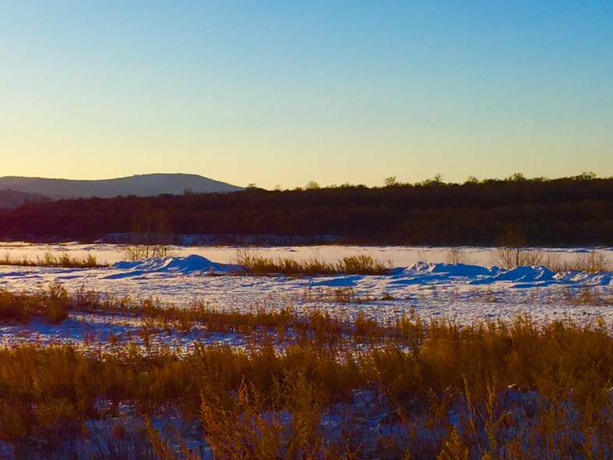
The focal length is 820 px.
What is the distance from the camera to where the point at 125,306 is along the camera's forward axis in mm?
17122

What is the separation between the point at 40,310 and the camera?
629 inches

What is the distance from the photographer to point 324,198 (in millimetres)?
54866

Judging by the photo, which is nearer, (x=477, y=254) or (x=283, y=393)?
(x=283, y=393)

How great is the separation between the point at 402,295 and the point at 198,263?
31.3 ft

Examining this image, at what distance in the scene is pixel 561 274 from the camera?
825 inches

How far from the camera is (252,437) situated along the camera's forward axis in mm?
4857

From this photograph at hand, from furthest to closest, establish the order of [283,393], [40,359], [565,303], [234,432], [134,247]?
[134,247] → [565,303] → [40,359] → [283,393] → [234,432]

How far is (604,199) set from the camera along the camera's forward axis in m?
46.8

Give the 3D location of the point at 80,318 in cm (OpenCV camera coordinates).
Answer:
(-437, 173, 1571)

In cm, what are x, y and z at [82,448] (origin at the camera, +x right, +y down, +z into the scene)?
(-219, 214, 788)

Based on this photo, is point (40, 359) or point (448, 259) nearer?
point (40, 359)

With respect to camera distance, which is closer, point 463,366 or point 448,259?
point 463,366

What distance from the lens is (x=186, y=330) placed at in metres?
13.6

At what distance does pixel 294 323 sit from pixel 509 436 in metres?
6.37

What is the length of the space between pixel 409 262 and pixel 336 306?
11798mm

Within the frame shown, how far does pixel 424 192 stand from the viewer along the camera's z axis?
5390 centimetres

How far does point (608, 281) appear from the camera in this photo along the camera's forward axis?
19.3 meters

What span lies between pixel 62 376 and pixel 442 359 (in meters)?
4.54

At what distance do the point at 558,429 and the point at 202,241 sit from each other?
3641cm

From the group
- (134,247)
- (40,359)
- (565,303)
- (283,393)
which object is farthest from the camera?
(134,247)

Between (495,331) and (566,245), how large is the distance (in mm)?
22929

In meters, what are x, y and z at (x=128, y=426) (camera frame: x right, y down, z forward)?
(-1.83, 2.02, 8.30)
